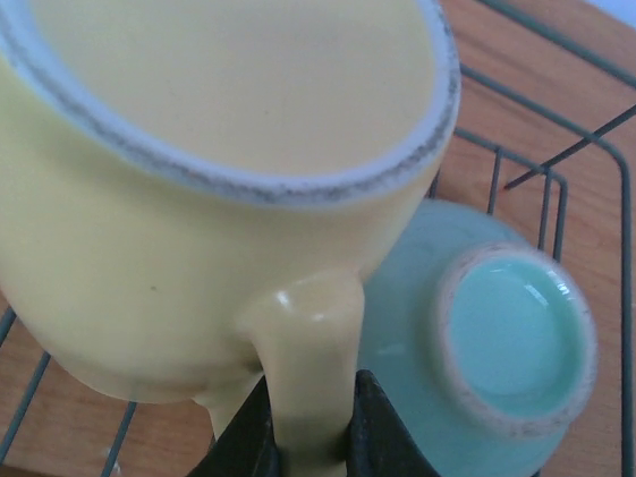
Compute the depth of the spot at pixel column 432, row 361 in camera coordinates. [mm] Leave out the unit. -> 116
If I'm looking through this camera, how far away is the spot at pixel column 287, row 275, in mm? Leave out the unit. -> 67
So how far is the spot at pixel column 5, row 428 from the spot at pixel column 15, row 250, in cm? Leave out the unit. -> 10.5
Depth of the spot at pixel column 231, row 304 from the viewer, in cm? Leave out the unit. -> 6.9
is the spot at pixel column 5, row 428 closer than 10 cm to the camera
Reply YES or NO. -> NO
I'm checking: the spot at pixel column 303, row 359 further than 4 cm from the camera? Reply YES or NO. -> YES
